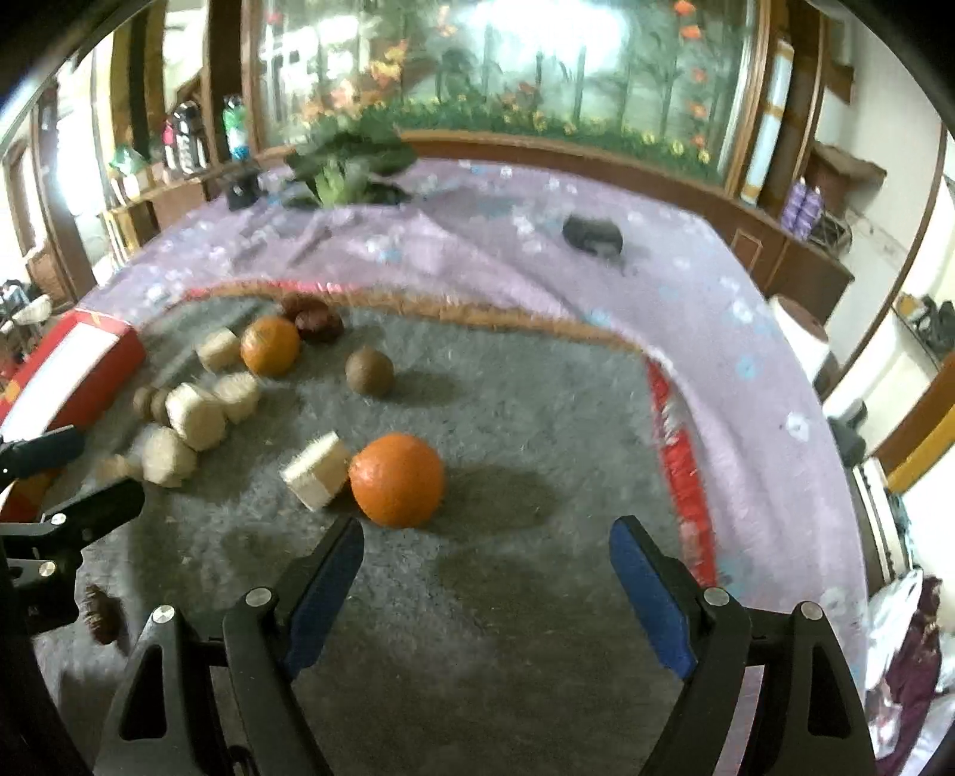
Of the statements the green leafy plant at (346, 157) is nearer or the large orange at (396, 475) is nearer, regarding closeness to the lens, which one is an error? the green leafy plant is nearer
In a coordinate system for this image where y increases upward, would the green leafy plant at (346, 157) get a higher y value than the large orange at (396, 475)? yes
